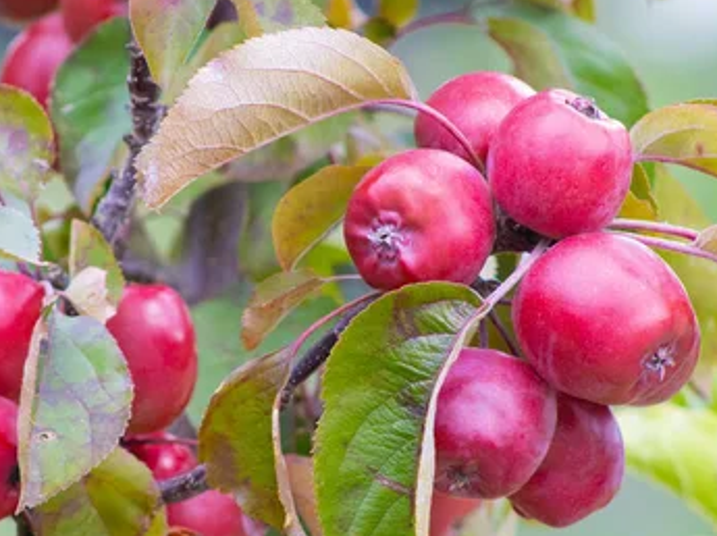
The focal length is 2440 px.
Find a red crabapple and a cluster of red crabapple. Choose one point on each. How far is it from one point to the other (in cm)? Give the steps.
Red crabapple: at (607, 320), depth ~ 41.8 cm
Cluster of red crabapple: at (555, 302), depth ~ 42.3 cm
Gap in the image plane ~ 0.9 cm
Depth gap = 42.3 - 41.8 = 0.5 cm
Distance = sqrt(gap in the image plane**2 + depth gap**2) = sqrt(0.9**2 + 0.5**2) = 1.0 cm
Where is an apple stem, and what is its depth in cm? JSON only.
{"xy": [655, 227], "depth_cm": 44.5}
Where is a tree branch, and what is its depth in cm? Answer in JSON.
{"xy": [136, 142], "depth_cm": 48.4}
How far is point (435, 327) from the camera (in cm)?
42.7
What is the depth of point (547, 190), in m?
0.43
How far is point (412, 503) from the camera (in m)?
0.42
